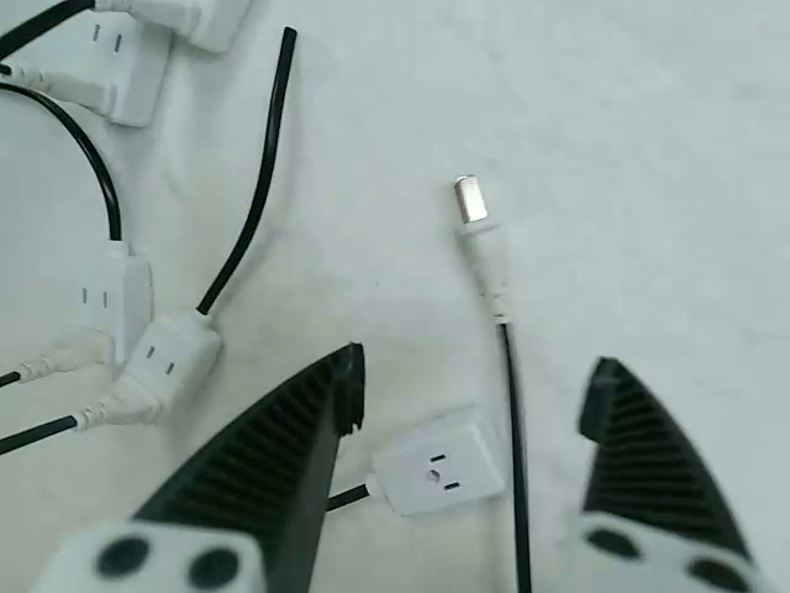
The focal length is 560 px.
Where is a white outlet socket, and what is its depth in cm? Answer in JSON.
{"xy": [116, 52], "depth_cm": 22.6}
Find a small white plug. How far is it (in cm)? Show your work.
Location: (177, 352)
Edges: (119, 424), (207, 317)
Apparent size = √((207 − 119)² + (424 − 317)²) = 139 px
Actual size ≈ 6.1 cm
Depth = focal length × actual size ÷ apparent size = 560 × 6.1 ÷ 139 = 24.6 cm
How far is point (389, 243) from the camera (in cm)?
22.1
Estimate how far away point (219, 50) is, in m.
0.224
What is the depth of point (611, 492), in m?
0.086
